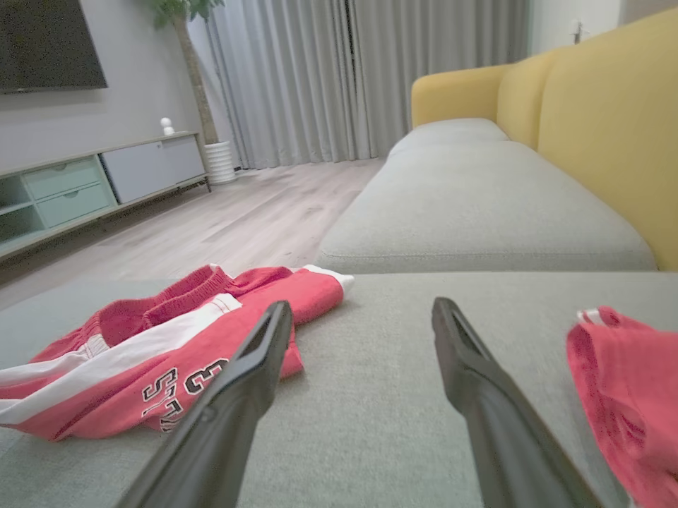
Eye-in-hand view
Q1. Do you think pixel [97, 347] or pixel [588, 195] is closer to the camera? Format: JSON
A1. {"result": "pixel [97, 347]"}

Q2. For my depth test, please say which of pixel [147, 490] and pixel [320, 349] is the farther object. Format: JSON
A2. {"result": "pixel [320, 349]"}

Q3. How far does pixel [304, 212] lie from the point of view of this shot (cm)? Format: JSON
A3. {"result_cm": 213}

Q4. What is the depth separation between pixel [198, 155] and pixel [239, 65], the farther of the two (cm)? Format: JSON
A4. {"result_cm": 74}

Q5. In the actual world, pixel [588, 195] is how far from pixel [147, 490] (cm)? Format: JSON
A5. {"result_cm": 81}

Q6. Pixel [320, 349] to pixel [304, 212], how far (cm)? Format: JSON
A6. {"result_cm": 188}

